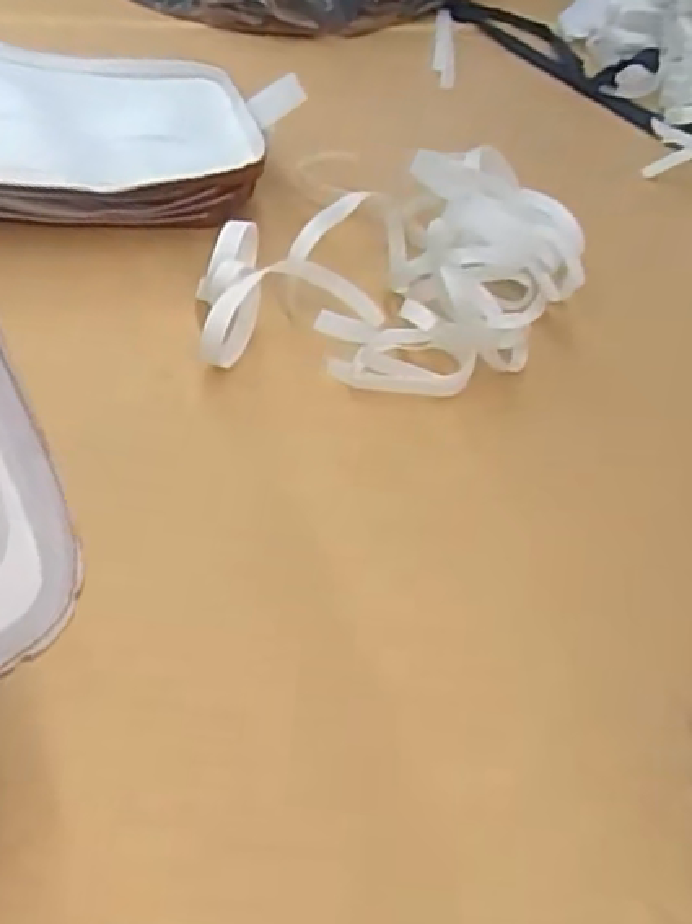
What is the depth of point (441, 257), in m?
0.426
